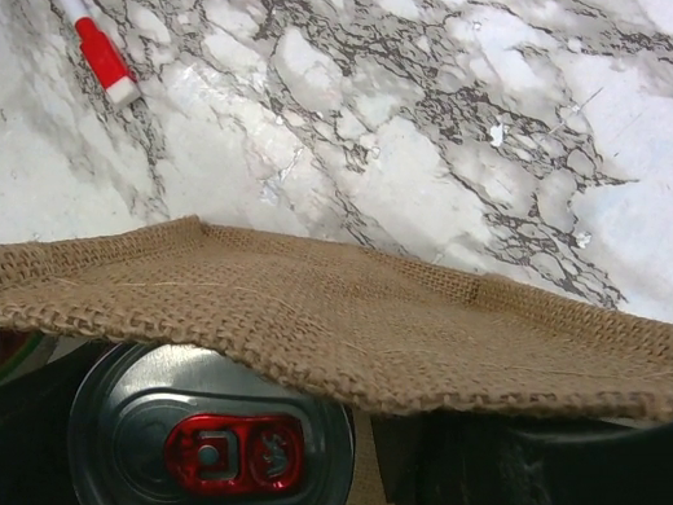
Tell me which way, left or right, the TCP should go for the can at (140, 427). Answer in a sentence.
In the photo, the can is found to the left of the gripper.

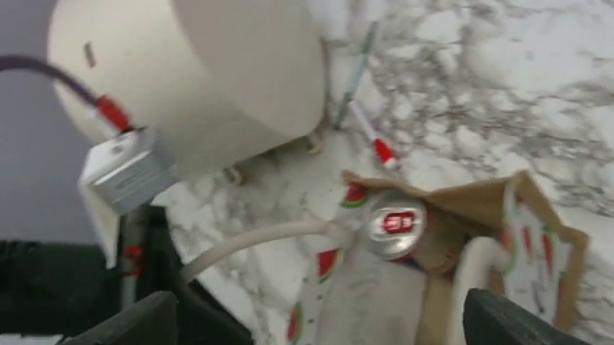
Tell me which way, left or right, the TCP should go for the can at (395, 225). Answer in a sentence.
In the photo, the can at (395, 225) is found to the right of the gripper.

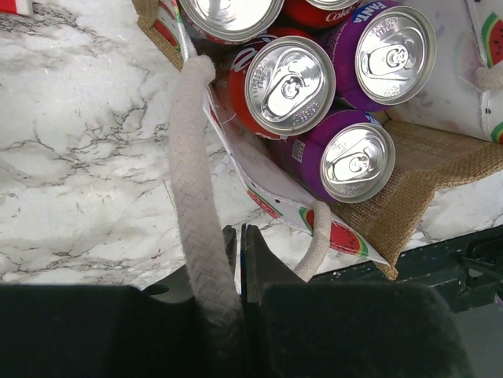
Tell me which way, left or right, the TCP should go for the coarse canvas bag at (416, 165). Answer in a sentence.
In the photo, the coarse canvas bag at (416, 165) is found to the right of the gripper.

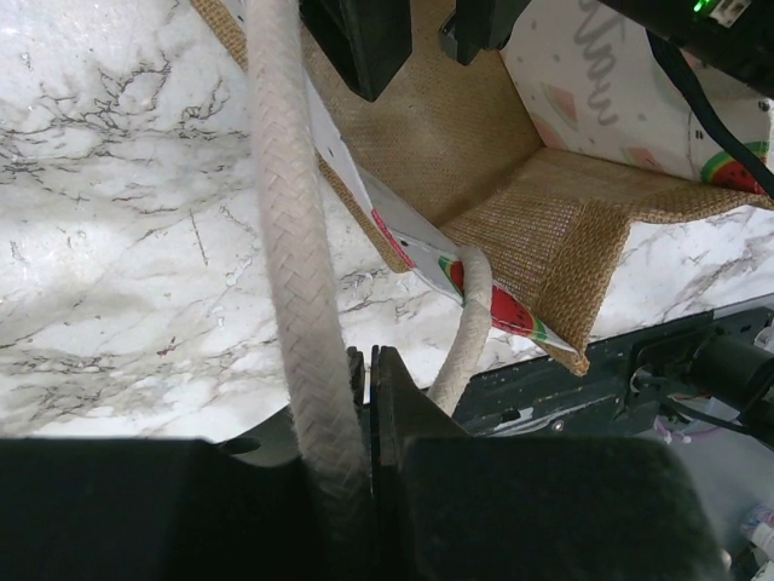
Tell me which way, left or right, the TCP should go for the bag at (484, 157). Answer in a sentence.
In the photo, the bag at (484, 157) is found to the right of the gripper.

